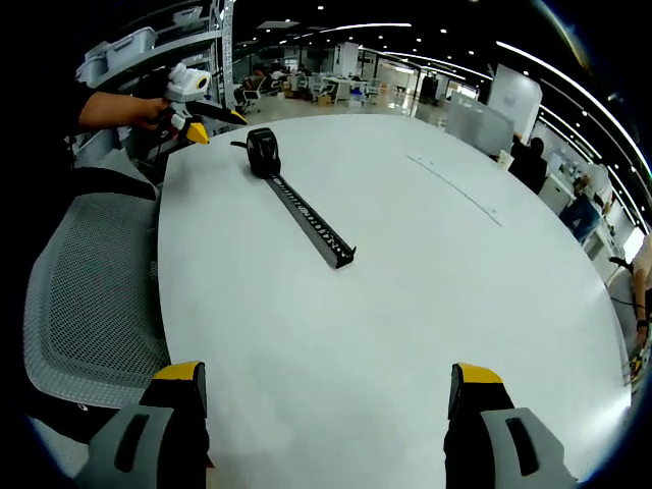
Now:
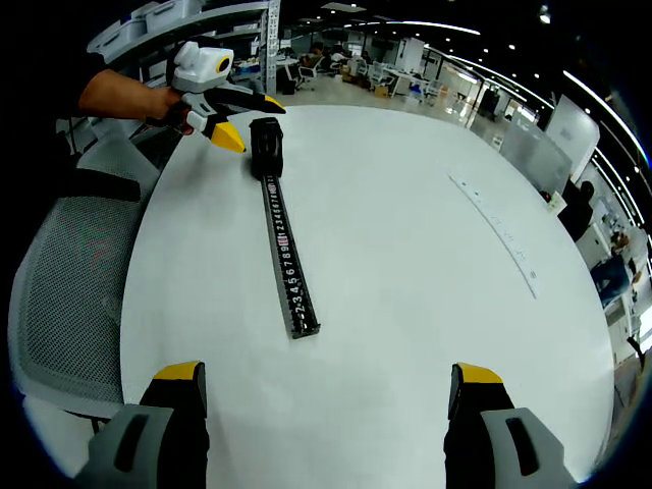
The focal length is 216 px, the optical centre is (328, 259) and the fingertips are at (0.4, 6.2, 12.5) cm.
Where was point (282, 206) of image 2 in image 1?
[296, 195]
